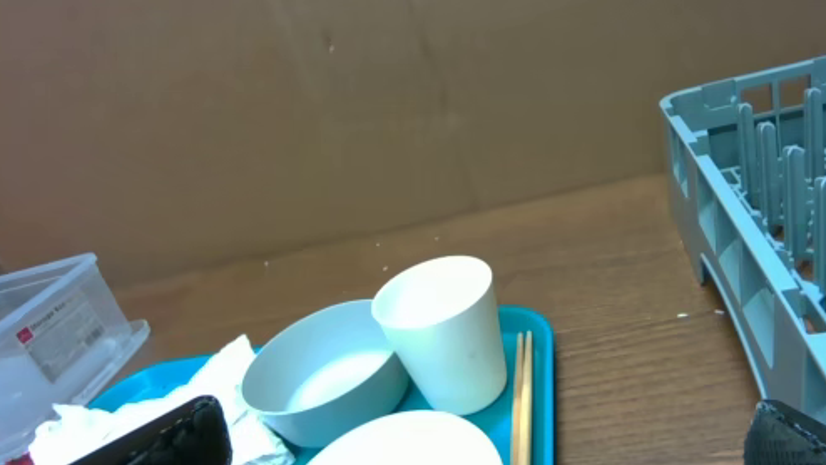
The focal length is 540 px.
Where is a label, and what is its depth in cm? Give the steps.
Position in the image: (39, 328)
Opposite edges: (31, 359), (95, 312)
Size in pixels = sqrt((95 - 31)^2 + (359 - 312)^2) = 79 px
Physical size: about 7.1 cm
Distance = focal length * physical size / size in pixels = 540 * 7.1 / 79 = 48.5 cm
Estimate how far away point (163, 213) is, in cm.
72.3
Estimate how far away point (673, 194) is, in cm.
48.3
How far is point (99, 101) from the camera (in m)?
0.652
